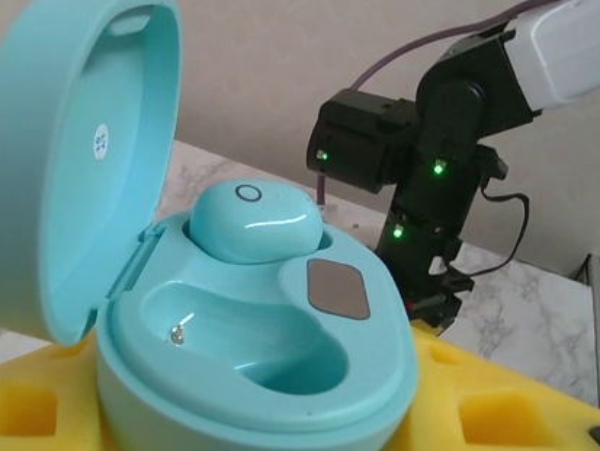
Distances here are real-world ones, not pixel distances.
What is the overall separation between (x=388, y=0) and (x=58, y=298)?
26.67 inches

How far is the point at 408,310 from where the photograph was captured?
0.44 meters

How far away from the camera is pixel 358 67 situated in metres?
0.73

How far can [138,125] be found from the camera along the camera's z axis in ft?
0.36

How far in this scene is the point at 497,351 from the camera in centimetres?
57.6

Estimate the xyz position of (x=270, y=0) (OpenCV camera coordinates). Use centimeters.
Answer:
(-3.8, -29.6, 72.9)

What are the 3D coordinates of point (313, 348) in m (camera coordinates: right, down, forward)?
(0.002, 0.016, 0.077)

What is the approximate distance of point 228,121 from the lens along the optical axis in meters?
0.84

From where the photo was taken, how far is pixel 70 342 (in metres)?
0.07

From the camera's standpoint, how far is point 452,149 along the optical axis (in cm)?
38.0

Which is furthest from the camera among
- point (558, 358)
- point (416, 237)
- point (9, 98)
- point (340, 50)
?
point (340, 50)

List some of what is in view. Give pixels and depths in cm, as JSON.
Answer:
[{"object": "case", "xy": [225, 341], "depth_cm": 7.9}]

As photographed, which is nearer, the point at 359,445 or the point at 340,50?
the point at 359,445

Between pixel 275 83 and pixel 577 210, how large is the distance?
420mm

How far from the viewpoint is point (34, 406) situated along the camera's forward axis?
7.2cm

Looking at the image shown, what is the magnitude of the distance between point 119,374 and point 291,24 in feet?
2.39

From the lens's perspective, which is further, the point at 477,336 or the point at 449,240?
the point at 477,336
